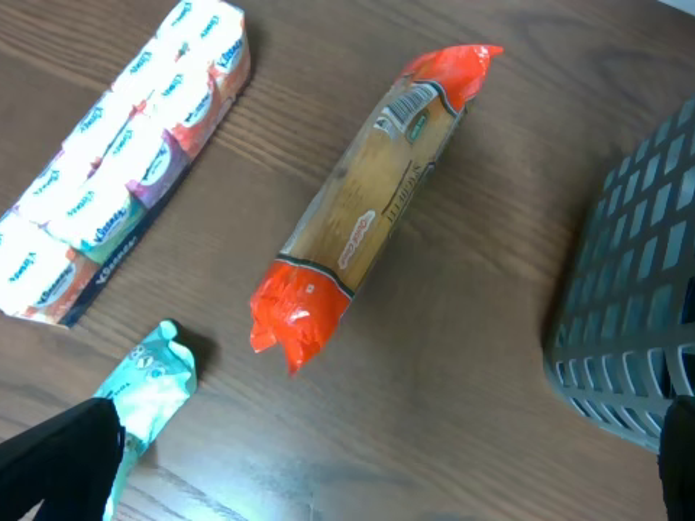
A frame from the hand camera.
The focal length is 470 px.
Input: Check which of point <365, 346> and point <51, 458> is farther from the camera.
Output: point <365, 346>
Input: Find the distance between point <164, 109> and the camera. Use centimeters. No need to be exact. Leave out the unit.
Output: 34
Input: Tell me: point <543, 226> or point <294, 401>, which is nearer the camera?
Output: point <294, 401>
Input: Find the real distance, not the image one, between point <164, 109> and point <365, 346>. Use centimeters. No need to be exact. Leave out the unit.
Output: 23
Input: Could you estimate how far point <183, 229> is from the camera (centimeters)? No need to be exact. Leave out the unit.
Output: 38
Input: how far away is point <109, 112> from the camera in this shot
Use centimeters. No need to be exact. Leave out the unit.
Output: 33
